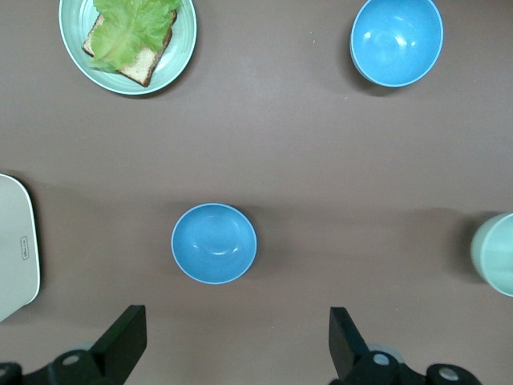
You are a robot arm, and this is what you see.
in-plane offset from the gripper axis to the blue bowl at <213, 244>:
left: 68 millimeters and down: 53 millimeters
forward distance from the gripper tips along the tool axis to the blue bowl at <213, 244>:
366 millimeters
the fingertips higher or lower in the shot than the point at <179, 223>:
lower
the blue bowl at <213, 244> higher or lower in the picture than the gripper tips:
higher
